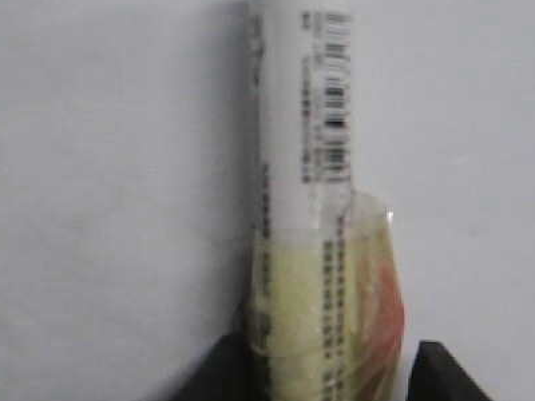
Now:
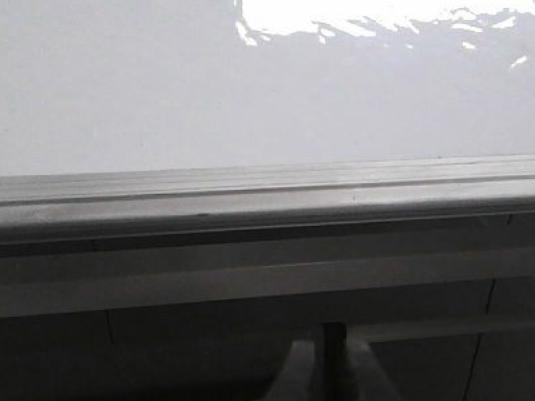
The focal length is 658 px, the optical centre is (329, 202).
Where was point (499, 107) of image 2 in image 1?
out of view
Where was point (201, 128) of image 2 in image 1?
out of view
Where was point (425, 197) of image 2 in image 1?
out of view
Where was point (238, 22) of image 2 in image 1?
out of view
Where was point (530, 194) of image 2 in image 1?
out of view
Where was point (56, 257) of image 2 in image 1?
out of view
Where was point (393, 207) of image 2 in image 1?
out of view
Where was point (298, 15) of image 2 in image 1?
out of view
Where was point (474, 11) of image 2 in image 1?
out of view
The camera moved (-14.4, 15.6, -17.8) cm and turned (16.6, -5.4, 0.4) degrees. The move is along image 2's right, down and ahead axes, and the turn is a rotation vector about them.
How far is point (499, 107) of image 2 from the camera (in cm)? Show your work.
In image 1: out of view, so can't triangulate
Estimated depth ≈ 25.8 cm
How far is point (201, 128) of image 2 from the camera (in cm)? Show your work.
In image 1: out of view, so can't triangulate
Estimated depth ≈ 23.8 cm
